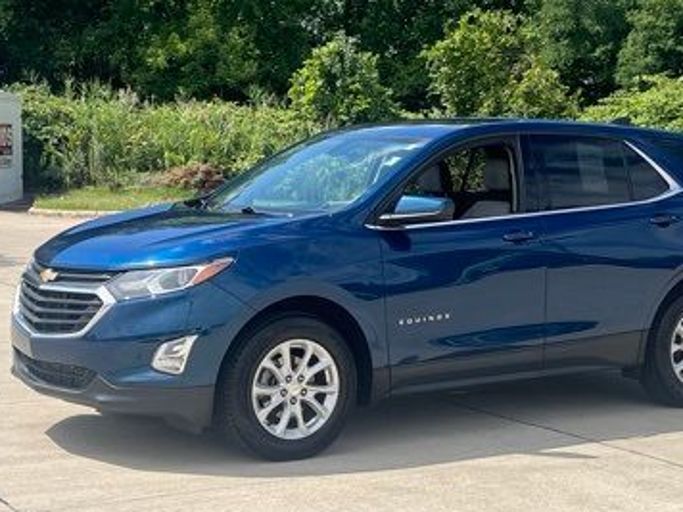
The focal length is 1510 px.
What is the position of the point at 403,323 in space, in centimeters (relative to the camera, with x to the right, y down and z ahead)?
(34, 36, 816)

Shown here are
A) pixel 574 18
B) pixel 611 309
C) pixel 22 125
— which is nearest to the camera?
pixel 611 309

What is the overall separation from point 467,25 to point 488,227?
2933 cm

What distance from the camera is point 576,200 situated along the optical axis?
9034mm

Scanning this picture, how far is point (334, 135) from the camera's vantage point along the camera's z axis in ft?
30.8

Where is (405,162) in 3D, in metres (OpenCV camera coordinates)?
(0.36, -0.53, 8.47)

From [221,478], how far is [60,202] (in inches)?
928

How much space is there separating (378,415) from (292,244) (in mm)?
1783

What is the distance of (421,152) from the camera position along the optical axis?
856cm

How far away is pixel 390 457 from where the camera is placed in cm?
809

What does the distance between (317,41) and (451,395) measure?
44.8 metres

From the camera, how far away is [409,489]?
7.37m

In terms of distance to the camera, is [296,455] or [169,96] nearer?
[296,455]

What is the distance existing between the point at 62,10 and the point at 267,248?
156 feet

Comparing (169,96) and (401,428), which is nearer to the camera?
(401,428)

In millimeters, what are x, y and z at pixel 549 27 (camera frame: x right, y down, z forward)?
(6255, -6863, 45128)

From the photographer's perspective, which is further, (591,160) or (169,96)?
(169,96)

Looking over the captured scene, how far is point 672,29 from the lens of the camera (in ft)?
135

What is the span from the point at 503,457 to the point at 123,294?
86.3 inches

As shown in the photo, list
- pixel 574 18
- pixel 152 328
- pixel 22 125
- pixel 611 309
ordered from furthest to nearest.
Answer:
1. pixel 574 18
2. pixel 22 125
3. pixel 611 309
4. pixel 152 328

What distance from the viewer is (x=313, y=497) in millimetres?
7215

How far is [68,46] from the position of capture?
52.6 meters

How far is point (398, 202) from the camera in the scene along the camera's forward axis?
8.31 meters
